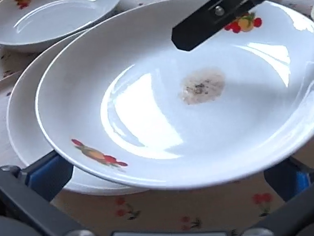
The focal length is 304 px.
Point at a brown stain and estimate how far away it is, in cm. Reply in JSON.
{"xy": [189, 92], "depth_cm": 18.3}
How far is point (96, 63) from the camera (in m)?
0.194
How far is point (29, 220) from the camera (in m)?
0.067
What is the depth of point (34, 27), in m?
0.362
